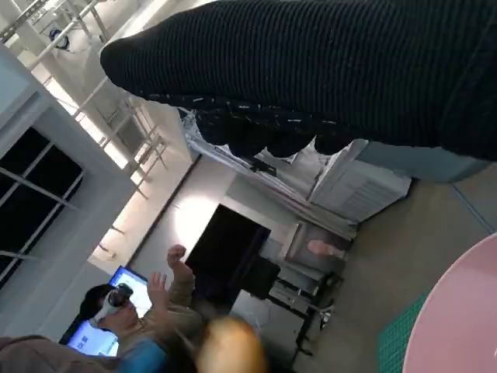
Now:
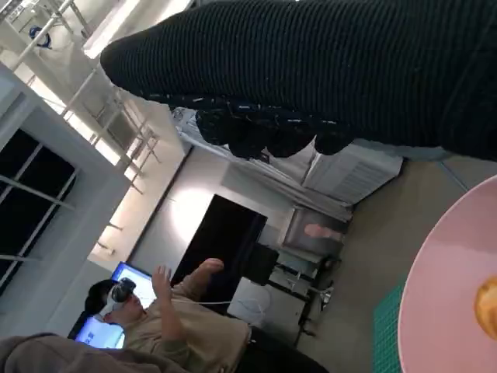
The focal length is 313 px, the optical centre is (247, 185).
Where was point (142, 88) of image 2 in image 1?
on the gripper
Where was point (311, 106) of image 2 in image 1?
on the gripper
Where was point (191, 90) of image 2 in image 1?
on the gripper
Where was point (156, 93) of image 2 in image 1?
on the gripper
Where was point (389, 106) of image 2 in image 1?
on the gripper
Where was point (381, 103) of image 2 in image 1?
on the gripper
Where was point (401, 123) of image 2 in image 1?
on the gripper
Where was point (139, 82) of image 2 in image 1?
on the gripper
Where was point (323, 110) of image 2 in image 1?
on the gripper
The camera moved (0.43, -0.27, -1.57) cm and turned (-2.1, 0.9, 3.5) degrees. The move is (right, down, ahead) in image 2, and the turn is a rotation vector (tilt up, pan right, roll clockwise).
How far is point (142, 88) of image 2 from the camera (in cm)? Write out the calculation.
Same point in image 1: it moves with the camera, so can't triangulate
Estimated depth ≈ 8.4 cm
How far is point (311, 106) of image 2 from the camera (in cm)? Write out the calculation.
Same point in image 1: it moves with the camera, so can't triangulate
Estimated depth ≈ 6.9 cm
